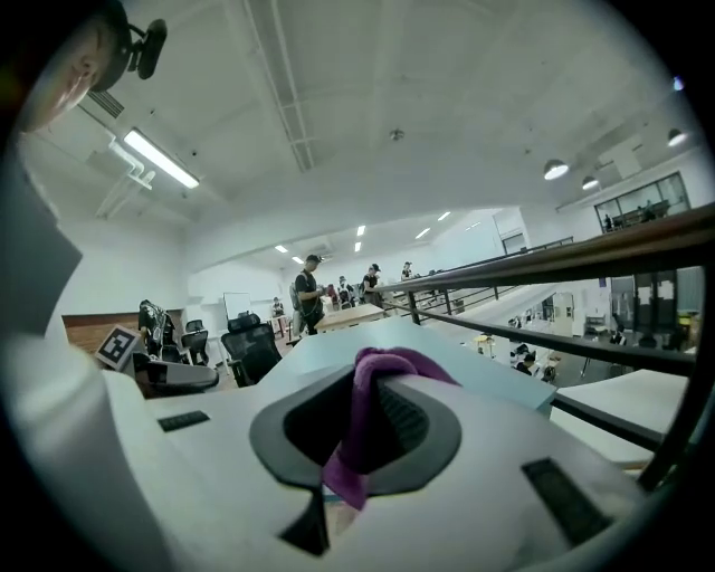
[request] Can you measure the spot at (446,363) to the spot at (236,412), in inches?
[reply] Close to 26.5 inches.
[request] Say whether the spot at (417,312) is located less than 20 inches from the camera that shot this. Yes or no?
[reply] No
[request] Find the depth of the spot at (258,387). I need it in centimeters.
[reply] About 53.1 centimeters from the camera.
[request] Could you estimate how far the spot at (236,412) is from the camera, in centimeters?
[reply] About 36.5 centimeters from the camera.
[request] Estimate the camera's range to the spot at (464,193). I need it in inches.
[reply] 115.3 inches or so.
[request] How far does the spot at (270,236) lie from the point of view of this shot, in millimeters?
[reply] Depth: 2683 millimeters.
